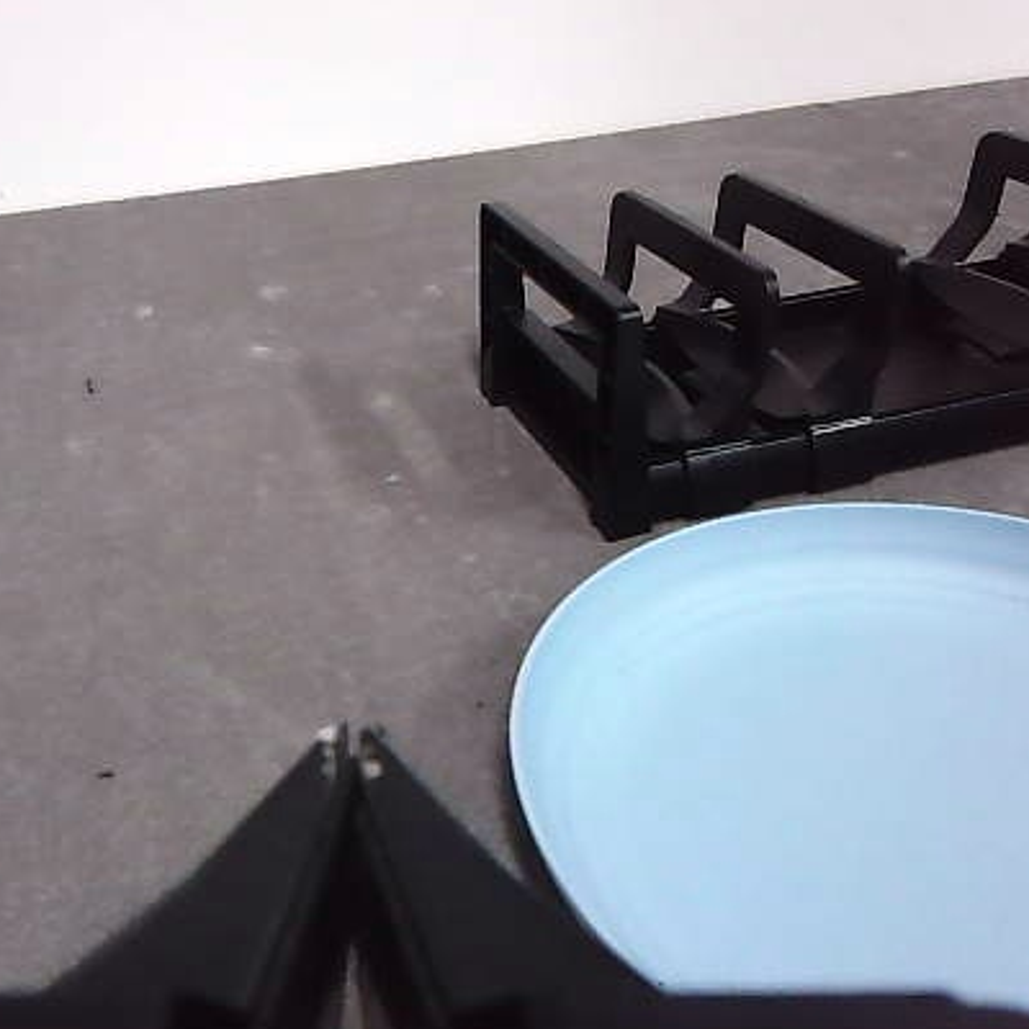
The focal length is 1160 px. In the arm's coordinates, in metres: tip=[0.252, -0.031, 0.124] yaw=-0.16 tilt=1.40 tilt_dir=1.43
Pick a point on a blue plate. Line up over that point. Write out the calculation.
Blue plate: at (857, 778)
Spot straight below the gripper: below the image
Offset right in the image ≈ 0.114 m
Offset up in the image ≈ 0.114 m
Image right, in the arm's axes = (cos(yaw), sin(yaw)) = (cos(-0.16), sin(-0.16)) = (0.987, -0.159)
Image up, in the arm's axes = (-sin(yaw), cos(yaw)) = (0.159, 0.987)
Move = offset right · image right + offset up · image up = 0.114 · (0.987, -0.159) + 0.114 · (0.159, 0.987) = (0.131, 0.094) m
New position = tip + move = (0.252, -0.031) + (0.131, 0.094) = (0.383, 0.063) m
Distance to move = √(0.131² + 0.094²) = 0.161 m
Already lined up (within 0.02 m)? 0.161 ≥ 0.02, so no
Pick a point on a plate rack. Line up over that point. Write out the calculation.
Plate rack: at (819, 340)
Spot straight below the gripper: below the image
Offset right in the image ≈ 0.179 m
Offset up in the image ≈ 0.340 m
Image right, in the arm's axes = (cos(yaw), sin(yaw)) = (cos(-0.16), sin(-0.16)) = (0.987, -0.159)
Image up, in the arm's axes = (-sin(yaw), cos(yaw)) = (0.159, 0.987)
Move = offset right · image right + offset up · image up = 0.179 · (0.987, -0.159) + 0.340 · (0.159, 0.987) = (0.231, 0.307) m
New position = tip + move = (0.252, -0.031) + (0.231, 0.307) = (0.483, 0.276) m
Distance to move = √(0.231² + 0.307²) = 0.384 m
Already lined up (within 0.02 m)? 0.384 ≥ 0.02, so no
